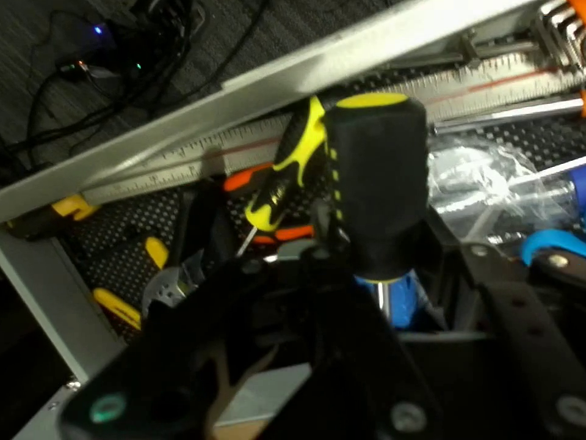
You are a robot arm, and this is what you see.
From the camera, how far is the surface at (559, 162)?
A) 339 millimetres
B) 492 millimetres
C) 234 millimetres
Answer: C)
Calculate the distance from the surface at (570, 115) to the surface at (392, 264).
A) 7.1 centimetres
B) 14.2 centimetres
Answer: B)
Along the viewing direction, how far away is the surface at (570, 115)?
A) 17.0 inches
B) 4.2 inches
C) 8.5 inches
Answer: C)
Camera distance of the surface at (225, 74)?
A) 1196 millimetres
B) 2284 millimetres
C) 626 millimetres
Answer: A)
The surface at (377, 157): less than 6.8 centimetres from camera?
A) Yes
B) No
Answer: B)
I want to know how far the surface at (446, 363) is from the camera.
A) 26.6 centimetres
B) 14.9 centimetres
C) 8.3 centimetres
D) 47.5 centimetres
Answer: C)
